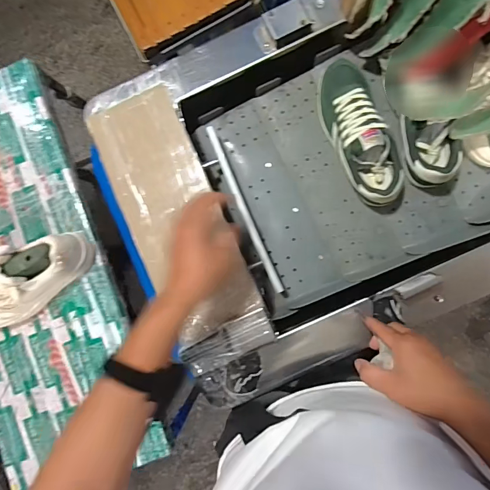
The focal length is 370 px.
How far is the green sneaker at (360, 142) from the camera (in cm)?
63.0
